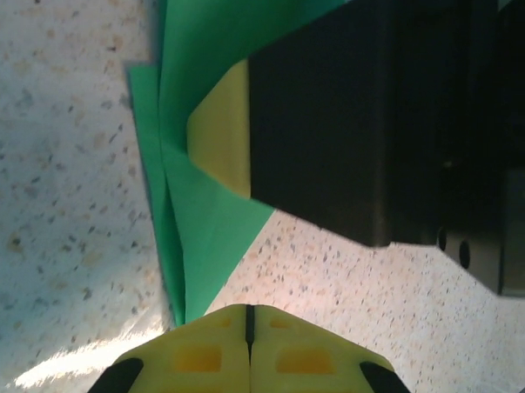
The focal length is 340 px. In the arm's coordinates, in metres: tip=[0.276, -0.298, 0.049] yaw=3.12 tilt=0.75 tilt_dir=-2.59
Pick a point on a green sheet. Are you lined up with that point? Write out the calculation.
Green sheet: pixel (206, 225)
Where the gripper would land if lowered straight down: (187, 284)
Error right in the picture ≈ 0.009 m
Error up in the picture ≈ 0.020 m
Picture right, in the arm's axes = (cos(yaw), sin(yaw)) = (cos(3.12), sin(3.12)) = (-1.000, 0.022)
Picture up, in the arm's axes = (-sin(yaw), cos(yaw)) = (-0.022, -1.000)
Move = error right × picture right + error up × picture up = 0.009 × (-1.000, 0.022) + 0.020 × (-0.022, -1.000) = (-0.009, -0.020) m
Goal = tip + move = (0.276, -0.298) + (-0.009, -0.020) = (0.267, -0.318) m
Length of the move = √((-0.009)² + (-0.020)²) = 0.022 m
Lined up (within 0.02 m)? 0.022 ≥ 0.02, so no
